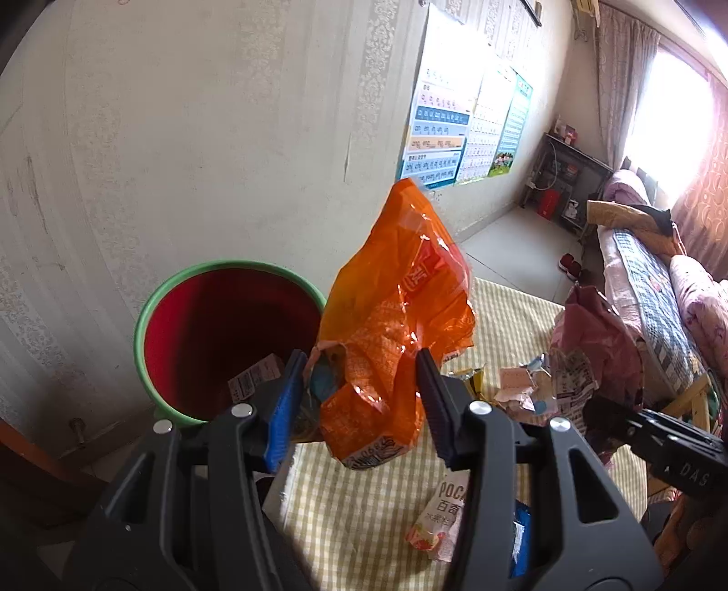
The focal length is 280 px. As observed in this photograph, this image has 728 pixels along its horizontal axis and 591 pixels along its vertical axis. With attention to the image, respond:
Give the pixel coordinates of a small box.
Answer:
(254, 380)

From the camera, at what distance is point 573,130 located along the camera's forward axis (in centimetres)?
174.6

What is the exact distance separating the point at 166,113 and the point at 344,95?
337mm

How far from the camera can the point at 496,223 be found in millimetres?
1747

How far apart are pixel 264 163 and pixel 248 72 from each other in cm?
17.3

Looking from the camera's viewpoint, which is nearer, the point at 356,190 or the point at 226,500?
the point at 226,500

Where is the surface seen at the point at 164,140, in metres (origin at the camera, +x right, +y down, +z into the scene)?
(-0.282, -0.208, 0.285)

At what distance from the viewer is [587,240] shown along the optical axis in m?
1.799

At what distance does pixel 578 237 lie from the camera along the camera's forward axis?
1.958 m

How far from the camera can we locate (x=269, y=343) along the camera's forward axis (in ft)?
1.487

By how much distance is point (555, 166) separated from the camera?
1.896 m

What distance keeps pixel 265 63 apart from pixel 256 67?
16 mm

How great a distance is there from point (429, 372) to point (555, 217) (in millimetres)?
2730

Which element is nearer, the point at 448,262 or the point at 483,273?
the point at 448,262

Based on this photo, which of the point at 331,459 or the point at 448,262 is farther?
the point at 331,459

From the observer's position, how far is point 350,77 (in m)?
0.437

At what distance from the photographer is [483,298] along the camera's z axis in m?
0.429

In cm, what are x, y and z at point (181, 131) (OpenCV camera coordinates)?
(-26.2, -22.4, 29.8)
